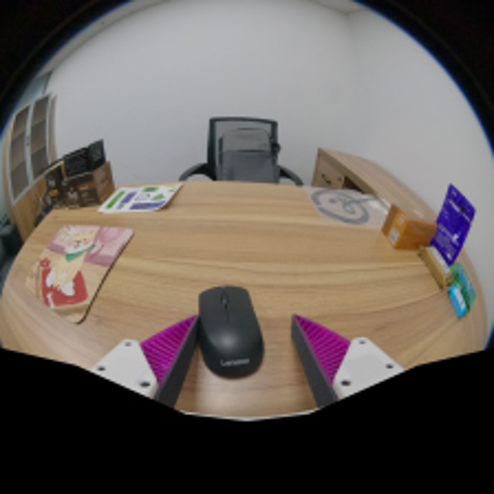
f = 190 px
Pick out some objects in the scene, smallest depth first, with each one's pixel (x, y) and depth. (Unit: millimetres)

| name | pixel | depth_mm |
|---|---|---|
| black computer mouse | [230, 338] | 149 |
| white printed paper | [142, 197] | 412 |
| black office chair | [239, 148] | 943 |
| wooden drawer cabinet | [327, 173] | 998 |

